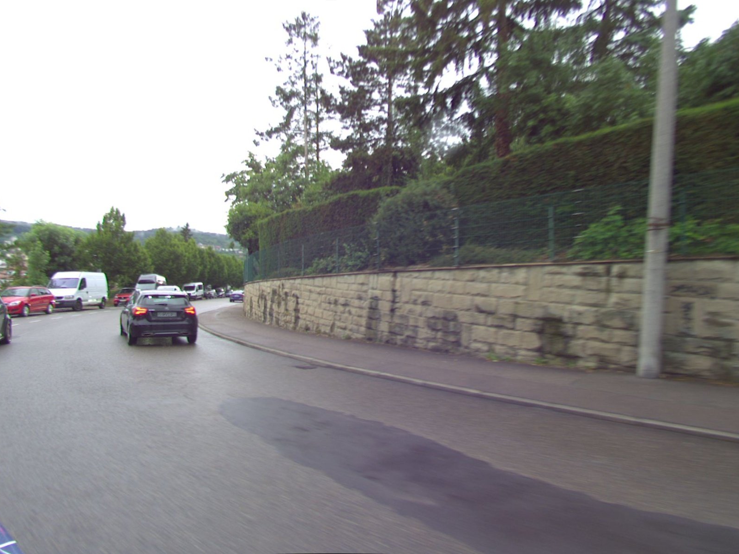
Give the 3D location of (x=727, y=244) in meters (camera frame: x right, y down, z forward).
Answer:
(5.39, -0.48, 7.41)

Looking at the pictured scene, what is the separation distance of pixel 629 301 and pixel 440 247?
176 inches

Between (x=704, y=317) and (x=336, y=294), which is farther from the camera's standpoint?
(x=336, y=294)

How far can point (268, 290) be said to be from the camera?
1767 cm

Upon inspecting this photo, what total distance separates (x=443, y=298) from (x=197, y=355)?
19.5 feet

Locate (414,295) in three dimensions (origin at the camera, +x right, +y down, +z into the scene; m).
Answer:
(1.04, 0.42, 10.92)

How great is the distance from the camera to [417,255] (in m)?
11.4

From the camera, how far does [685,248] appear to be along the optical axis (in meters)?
7.81

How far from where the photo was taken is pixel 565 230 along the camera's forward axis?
919cm

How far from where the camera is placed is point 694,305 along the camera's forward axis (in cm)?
739

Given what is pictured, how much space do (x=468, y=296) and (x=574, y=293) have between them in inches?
82.8

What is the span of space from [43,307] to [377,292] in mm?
20857

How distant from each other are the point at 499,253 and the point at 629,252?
7.81ft

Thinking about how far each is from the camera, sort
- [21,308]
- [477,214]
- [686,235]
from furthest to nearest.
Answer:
[21,308] > [477,214] > [686,235]

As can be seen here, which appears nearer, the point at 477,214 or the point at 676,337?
the point at 676,337

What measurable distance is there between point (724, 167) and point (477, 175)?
4.27 m

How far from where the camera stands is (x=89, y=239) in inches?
1504

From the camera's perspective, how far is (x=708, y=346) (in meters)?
7.20

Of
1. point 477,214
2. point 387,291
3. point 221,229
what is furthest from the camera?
point 221,229

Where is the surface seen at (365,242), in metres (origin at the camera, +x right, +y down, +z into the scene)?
(-0.14, -0.97, 13.18)

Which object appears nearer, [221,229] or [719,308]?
[719,308]

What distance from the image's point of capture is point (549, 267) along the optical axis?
28.6 ft

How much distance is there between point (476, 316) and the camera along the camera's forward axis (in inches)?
381
